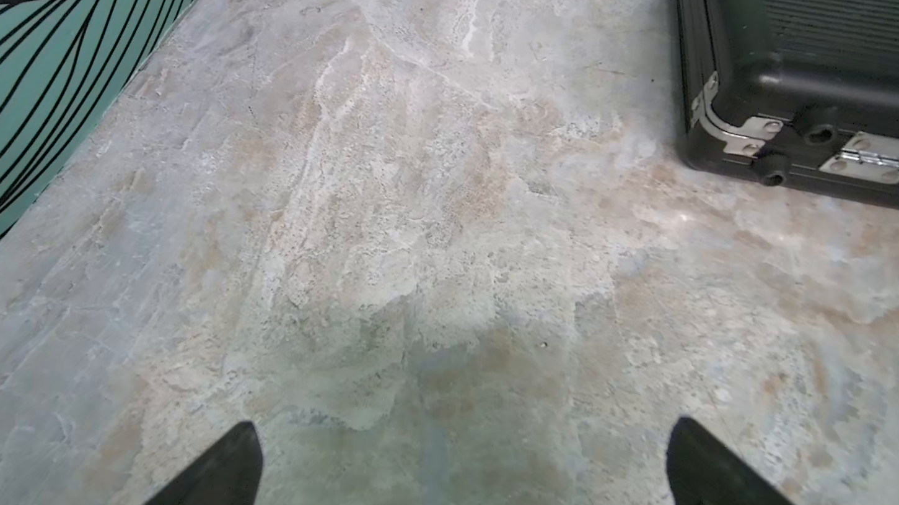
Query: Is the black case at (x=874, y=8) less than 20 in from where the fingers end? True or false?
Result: True.
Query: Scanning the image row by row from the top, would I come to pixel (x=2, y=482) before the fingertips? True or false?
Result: False.
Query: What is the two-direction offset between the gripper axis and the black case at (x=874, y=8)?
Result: Right 7.6 in, up 2.9 in.
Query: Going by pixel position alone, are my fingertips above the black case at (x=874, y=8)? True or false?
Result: False.
